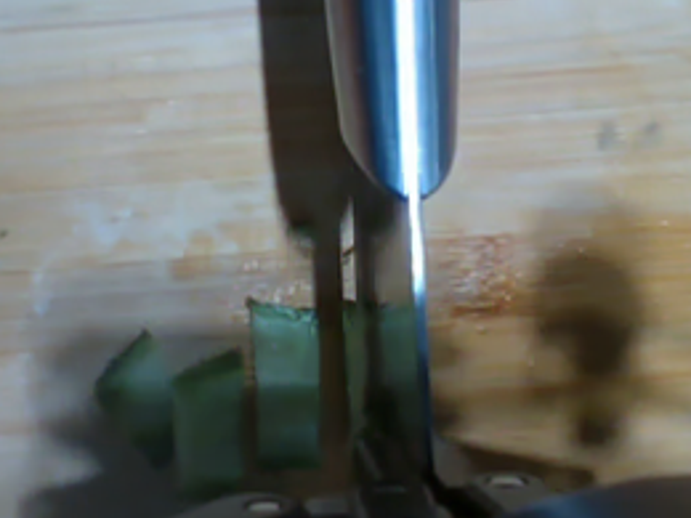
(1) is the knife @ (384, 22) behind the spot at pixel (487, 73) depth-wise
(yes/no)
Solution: No
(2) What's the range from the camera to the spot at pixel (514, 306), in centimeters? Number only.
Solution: 29.7
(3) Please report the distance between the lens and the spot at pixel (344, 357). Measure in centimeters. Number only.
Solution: 29.0
